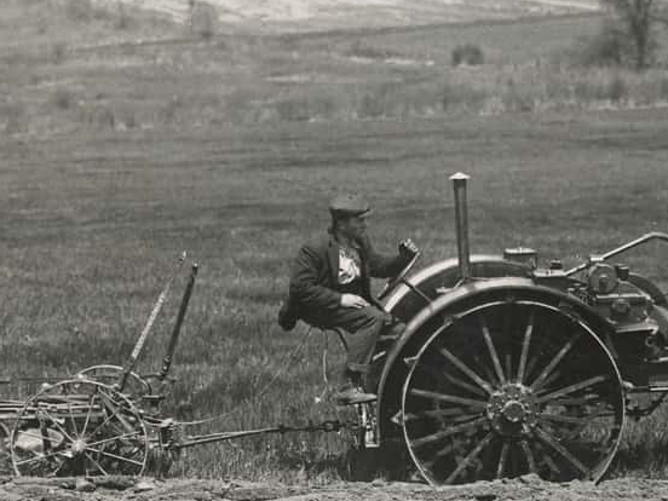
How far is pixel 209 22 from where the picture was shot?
28443 millimetres

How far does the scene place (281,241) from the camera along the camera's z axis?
16.1 m

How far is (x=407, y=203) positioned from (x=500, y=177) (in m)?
3.09

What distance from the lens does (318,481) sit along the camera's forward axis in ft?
23.9

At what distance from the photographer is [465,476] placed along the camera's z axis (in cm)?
707

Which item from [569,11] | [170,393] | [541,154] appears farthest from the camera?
[569,11]

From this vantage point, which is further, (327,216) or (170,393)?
(327,216)

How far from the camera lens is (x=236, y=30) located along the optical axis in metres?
29.1

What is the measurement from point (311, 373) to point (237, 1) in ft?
78.6

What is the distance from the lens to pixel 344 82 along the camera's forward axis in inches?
1021

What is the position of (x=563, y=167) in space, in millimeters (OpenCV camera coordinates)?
(3972, -1436, 21617)

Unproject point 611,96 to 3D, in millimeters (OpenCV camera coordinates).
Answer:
(6234, -3465, 27950)

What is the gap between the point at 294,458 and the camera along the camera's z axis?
7.86 m

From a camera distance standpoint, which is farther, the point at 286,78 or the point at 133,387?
the point at 286,78

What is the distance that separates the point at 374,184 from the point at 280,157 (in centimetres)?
234

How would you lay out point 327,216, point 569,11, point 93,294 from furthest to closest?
point 569,11, point 327,216, point 93,294

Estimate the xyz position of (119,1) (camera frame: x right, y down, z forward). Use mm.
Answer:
(-4689, -5442, 27736)

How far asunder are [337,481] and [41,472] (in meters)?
1.68

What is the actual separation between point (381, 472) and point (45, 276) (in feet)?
25.5

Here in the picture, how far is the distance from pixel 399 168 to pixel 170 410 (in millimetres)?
12663

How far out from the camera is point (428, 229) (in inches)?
641

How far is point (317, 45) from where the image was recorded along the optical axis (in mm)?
28390

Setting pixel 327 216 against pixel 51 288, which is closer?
pixel 51 288
